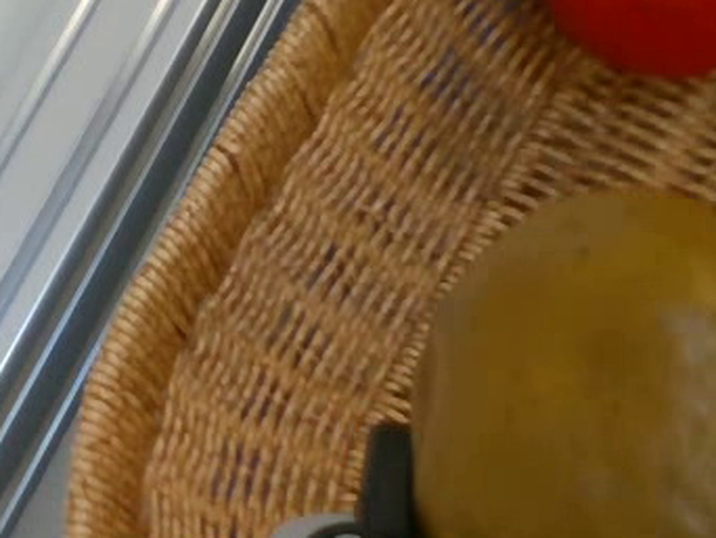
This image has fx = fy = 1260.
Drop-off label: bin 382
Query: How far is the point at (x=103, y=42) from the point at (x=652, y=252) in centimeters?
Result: 33.5 cm
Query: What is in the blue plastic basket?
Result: The basket is tan and woven, not blue plastic.
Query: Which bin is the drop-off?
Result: The drop-off is bin 382.
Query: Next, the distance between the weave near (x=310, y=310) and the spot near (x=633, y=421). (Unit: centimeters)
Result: 20.8 cm
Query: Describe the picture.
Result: A woven tan basket holds a large rounded yellow-brown object and a smooth red one, with a dark gripper part at the bottom and ridged silvery metal on the left.
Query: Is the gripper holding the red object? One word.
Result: No
